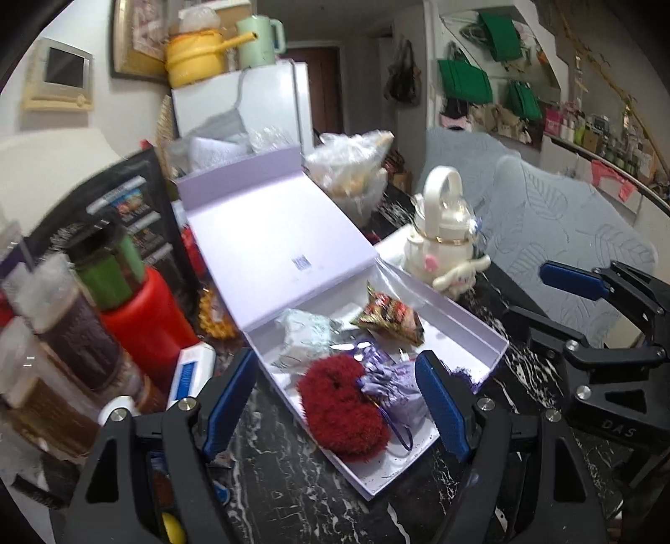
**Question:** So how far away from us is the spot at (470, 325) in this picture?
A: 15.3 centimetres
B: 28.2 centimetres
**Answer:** B: 28.2 centimetres

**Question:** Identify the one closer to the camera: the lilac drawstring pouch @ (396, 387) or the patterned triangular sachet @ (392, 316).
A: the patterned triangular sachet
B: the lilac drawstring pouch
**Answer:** B: the lilac drawstring pouch

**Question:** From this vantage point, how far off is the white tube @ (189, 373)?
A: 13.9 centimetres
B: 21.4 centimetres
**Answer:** B: 21.4 centimetres

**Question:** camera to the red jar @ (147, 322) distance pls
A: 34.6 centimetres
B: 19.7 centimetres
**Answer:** B: 19.7 centimetres

